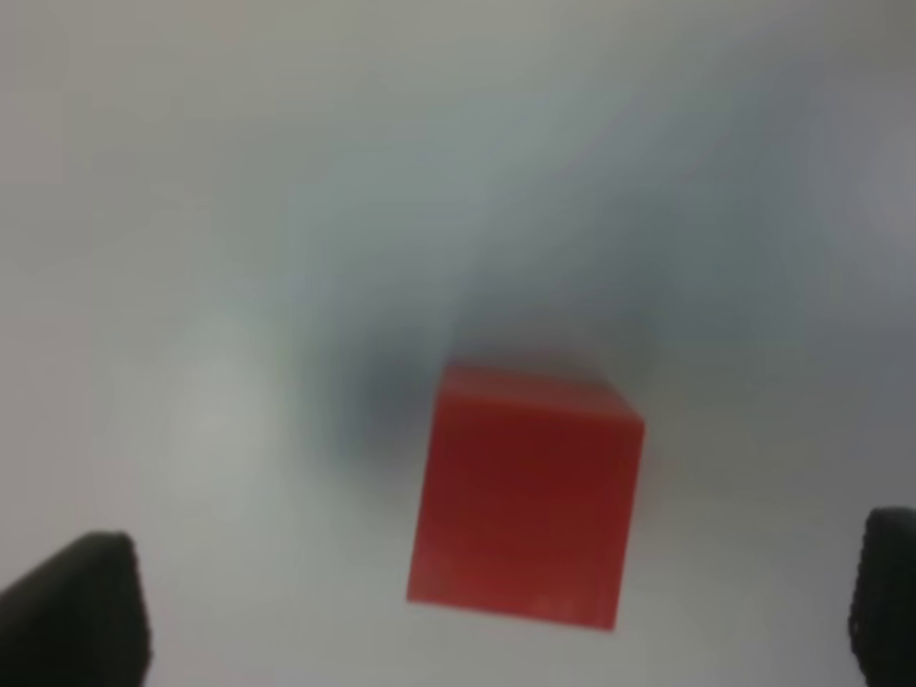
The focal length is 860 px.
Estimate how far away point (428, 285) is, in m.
0.20
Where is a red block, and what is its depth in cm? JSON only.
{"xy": [533, 468], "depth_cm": 15.7}
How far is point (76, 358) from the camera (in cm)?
20.3
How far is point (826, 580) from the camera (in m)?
0.20
